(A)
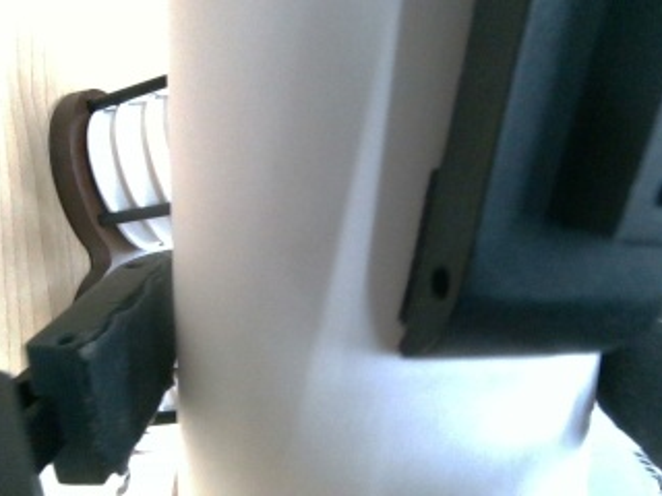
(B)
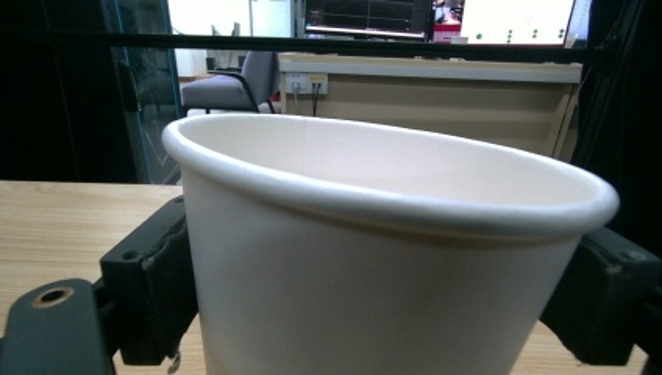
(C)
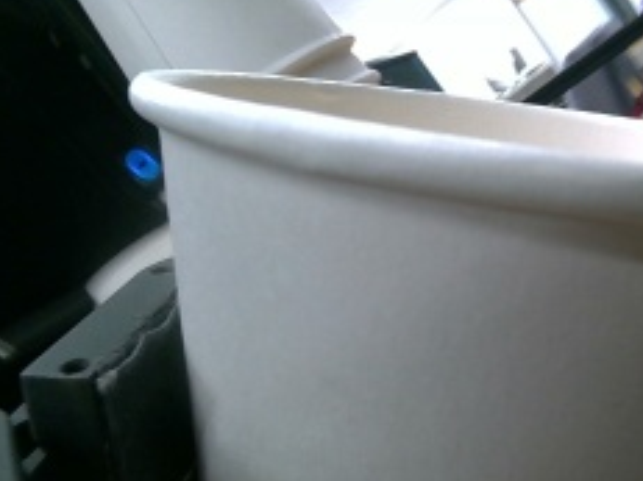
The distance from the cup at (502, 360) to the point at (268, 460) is 2.9 cm.
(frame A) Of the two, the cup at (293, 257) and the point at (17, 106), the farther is the point at (17, 106).
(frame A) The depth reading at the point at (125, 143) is 22.9 cm.
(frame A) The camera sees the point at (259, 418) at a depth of 6.4 cm.
